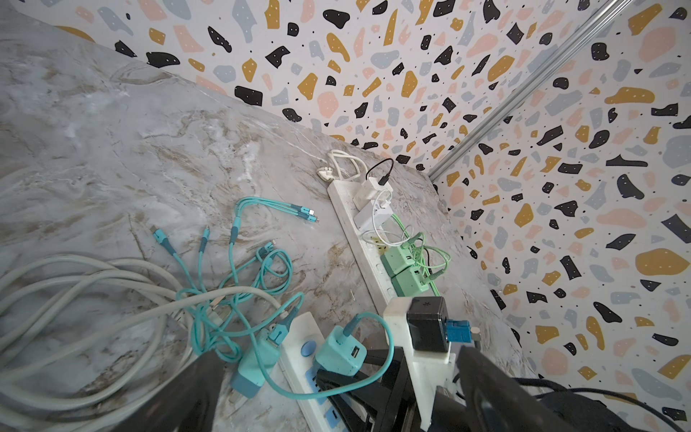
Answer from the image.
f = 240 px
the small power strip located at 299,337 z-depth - 27.7 cm.
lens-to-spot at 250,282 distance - 31.0 cm.
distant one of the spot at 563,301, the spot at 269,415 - The spot at 563,301.
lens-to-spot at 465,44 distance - 55.4 cm.
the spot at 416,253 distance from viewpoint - 43.0 cm.
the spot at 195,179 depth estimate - 34.1 cm.
